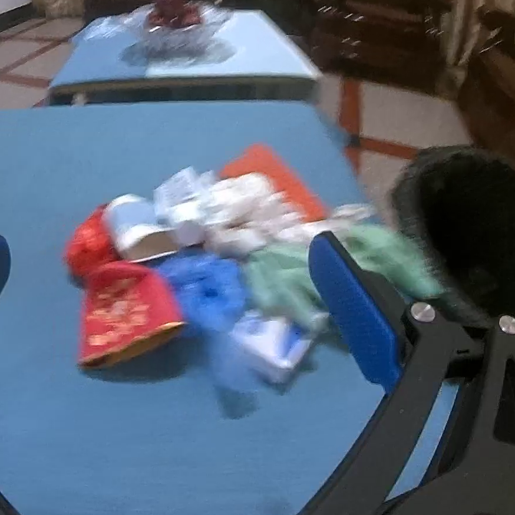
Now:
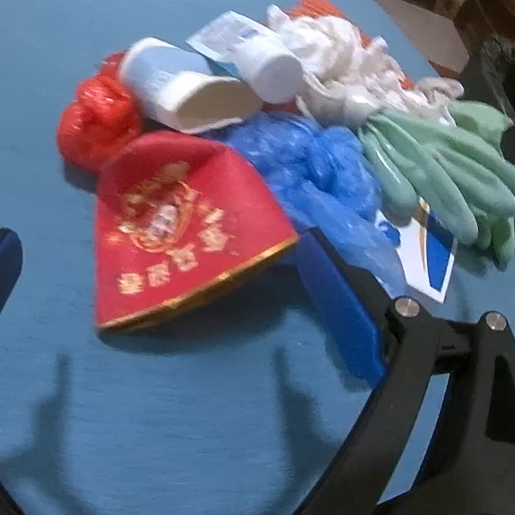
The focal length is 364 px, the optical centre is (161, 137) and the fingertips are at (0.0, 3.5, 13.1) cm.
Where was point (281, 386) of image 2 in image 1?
[183, 406]
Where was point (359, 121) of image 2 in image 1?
[243, 255]
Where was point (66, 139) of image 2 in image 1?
[68, 258]
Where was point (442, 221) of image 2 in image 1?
[293, 318]
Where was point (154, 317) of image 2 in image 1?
[108, 359]
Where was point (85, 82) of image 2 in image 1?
[79, 226]
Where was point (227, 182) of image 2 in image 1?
[151, 291]
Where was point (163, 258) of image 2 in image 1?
[115, 328]
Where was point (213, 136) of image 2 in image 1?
[151, 263]
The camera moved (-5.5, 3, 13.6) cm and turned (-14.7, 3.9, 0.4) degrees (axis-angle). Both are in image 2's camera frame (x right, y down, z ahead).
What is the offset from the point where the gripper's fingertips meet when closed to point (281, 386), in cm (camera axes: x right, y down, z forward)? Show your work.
Same point in image 1: (183, 406)
Lens distortion: too large to triangulate
Depth by eye ≈ 12.9 cm
Right of the camera ≈ 5.4 cm
Down from the camera ≈ 11.3 cm
From the fingertips = (right, down, depth) - fingertips = (5.4, 11.3, 12.9) - (0.0, 3.5, 13.1) = (5.4, 7.8, -0.2) cm
Is that point where the fingertips would close? no
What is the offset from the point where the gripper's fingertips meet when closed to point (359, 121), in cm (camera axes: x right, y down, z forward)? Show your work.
Same point in image 1: (243, 255)
Lens distortion: too large to triangulate
Depth by eye ≈ 17.6 cm
Right of the camera ≈ 10.8 cm
Down from the camera ≈ -0.8 cm
From the fingertips = (right, down, depth) - fingertips = (10.8, -0.8, 17.6) - (0.0, 3.5, 13.1) = (10.8, -4.3, 4.5) cm
Is that point where the fingertips would close? no
